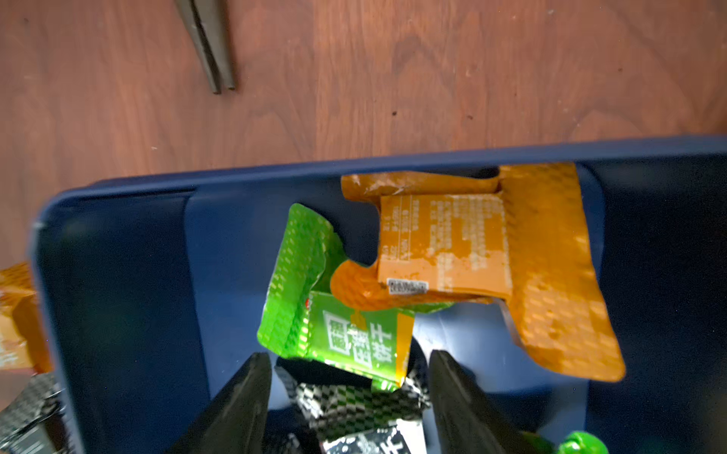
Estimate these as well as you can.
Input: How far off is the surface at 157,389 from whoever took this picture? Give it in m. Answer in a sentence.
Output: The surface at 157,389 lies at roughly 0.110 metres from the camera.
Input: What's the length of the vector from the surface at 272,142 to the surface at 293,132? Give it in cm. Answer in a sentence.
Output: Measured in 3D, the distance from the surface at 272,142 to the surface at 293,132 is 1.1 centimetres.
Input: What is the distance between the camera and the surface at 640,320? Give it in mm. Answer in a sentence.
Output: From the lens, the surface at 640,320 is about 89 millimetres away.
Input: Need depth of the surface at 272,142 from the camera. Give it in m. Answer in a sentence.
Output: In camera coordinates, the surface at 272,142 has a depth of 0.117 metres.
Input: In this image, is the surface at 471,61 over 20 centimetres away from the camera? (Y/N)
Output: N
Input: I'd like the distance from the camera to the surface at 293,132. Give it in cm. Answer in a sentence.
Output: From the lens, the surface at 293,132 is about 11.5 centimetres away.
